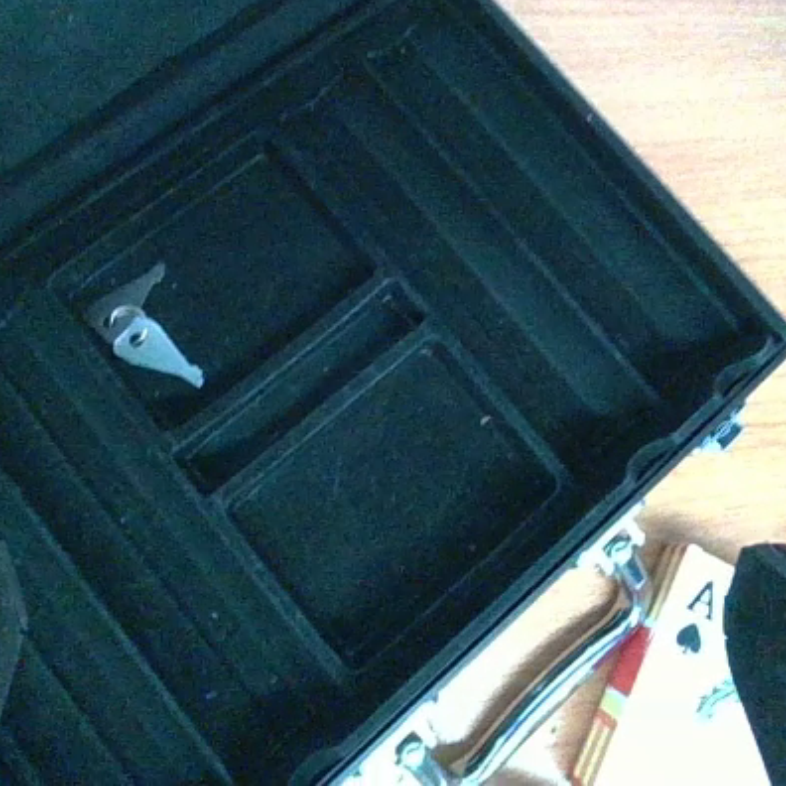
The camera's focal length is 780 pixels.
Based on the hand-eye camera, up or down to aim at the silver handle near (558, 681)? Down.
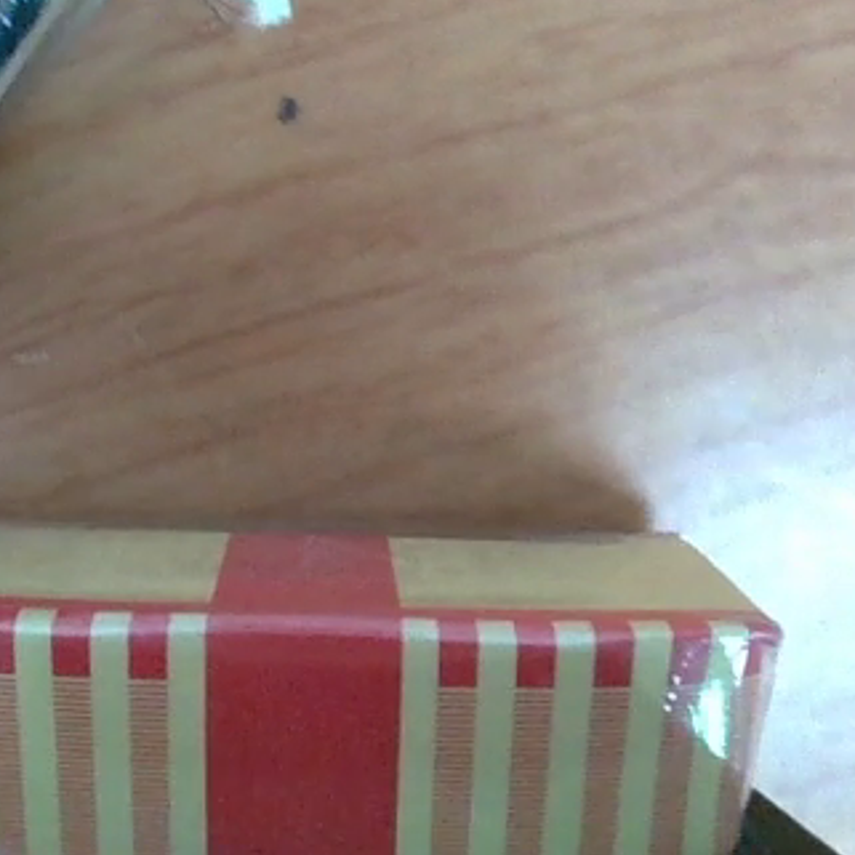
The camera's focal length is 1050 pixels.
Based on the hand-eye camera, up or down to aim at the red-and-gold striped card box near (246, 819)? Up.
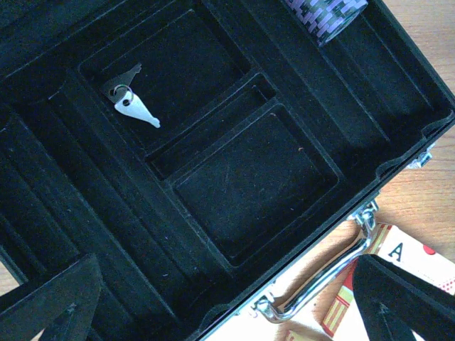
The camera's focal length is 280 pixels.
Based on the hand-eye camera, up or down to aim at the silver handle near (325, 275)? Down.
